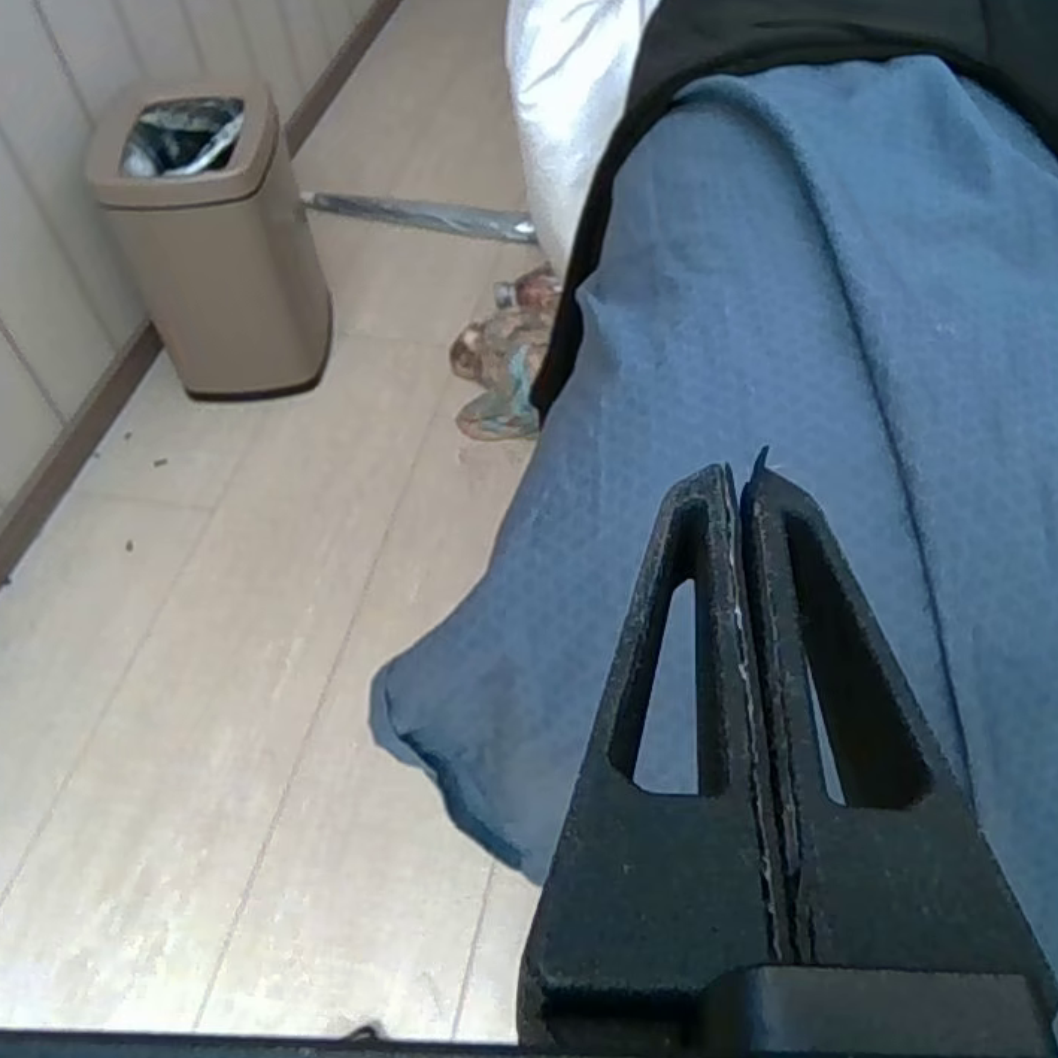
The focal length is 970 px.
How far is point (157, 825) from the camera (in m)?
0.893
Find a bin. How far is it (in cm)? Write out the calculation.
Pixel: (208, 236)
Edge pixels: (166, 84), (254, 398)
Size in pixels = sqrt((254 - 166)^2 + (398 - 84)^2) = 326 px
Physical size ≈ 37.0 cm
Depth = focal length * physical size / size in pixels = 970 * 37.0 / 326 = 110.1 cm
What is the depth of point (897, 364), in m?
0.376
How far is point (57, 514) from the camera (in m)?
1.106
